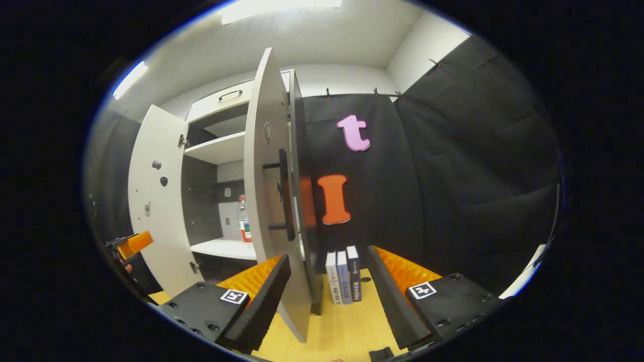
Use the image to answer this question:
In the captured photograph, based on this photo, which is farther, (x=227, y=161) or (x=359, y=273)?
(x=227, y=161)

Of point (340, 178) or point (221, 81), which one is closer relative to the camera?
point (340, 178)

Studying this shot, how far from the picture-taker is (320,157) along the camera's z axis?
0.942 m

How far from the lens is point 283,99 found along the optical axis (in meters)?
0.415

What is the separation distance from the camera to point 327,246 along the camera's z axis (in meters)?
0.863

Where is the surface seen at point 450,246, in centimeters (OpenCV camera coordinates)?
(71.4, 39.1, 62.2)

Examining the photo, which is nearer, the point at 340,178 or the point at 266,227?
the point at 266,227

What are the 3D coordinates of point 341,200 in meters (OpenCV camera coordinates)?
(0.107, 0.098, 0.891)

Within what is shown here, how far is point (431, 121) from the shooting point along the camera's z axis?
0.759 metres

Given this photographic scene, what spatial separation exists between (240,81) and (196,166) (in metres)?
0.489

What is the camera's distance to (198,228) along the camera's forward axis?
540 mm

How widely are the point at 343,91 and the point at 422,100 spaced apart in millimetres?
996

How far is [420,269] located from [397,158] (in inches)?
37.73

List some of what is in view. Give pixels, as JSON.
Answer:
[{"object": "wooden floor", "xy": [341, 331]}, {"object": "bottle", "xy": [245, 226]}]

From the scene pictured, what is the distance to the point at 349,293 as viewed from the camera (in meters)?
0.474

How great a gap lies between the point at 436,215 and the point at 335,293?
71.7 centimetres

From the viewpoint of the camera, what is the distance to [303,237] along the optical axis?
16.16 inches

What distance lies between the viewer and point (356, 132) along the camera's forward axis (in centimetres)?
97.0
